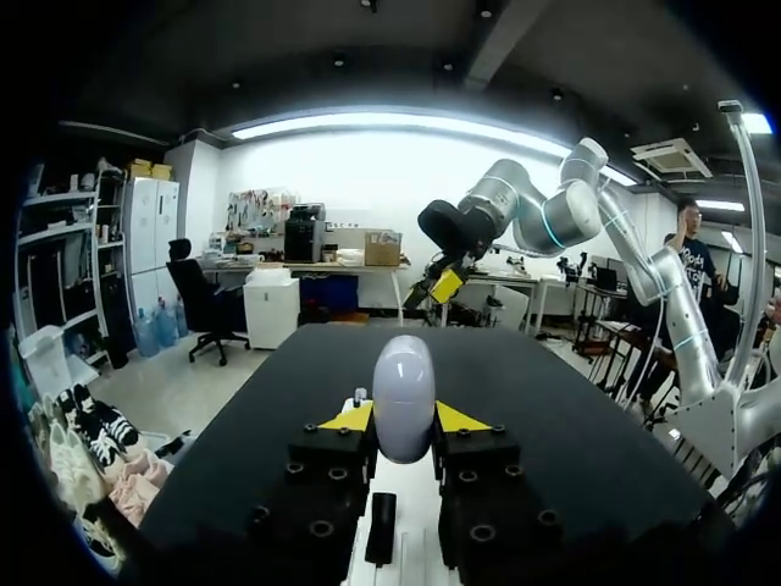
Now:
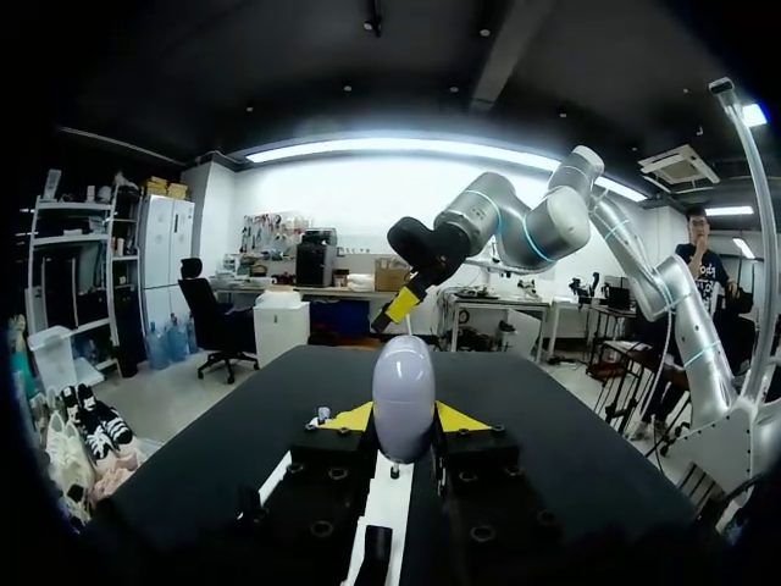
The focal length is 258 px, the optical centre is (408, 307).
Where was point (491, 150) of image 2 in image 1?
[485, 128]
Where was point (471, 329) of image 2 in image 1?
[459, 303]
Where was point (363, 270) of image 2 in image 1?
[352, 245]
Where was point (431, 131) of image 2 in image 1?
[423, 107]
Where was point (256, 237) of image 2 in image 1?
[243, 214]
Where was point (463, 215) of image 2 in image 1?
[489, 201]
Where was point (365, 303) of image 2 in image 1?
[354, 277]
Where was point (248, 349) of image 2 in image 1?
[238, 329]
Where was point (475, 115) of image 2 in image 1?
[469, 93]
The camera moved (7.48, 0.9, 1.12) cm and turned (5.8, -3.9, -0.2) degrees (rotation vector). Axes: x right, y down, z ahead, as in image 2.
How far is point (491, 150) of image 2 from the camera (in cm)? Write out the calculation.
Match in image 1: (485, 128)
Lens distortion: too large to triangulate
Estimated depth ~ 247.4 cm
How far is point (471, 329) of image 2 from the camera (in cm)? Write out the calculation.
Match in image 1: (459, 303)
Lens distortion: small
Corrected for the turn = (459, 303) rotated by (-5.8, 3.9, 0.2) degrees = (478, 330)
Disparity in x = 478 - 471 = 7 px, too small to triangulate
Estimated depth ~ 303.6 cm
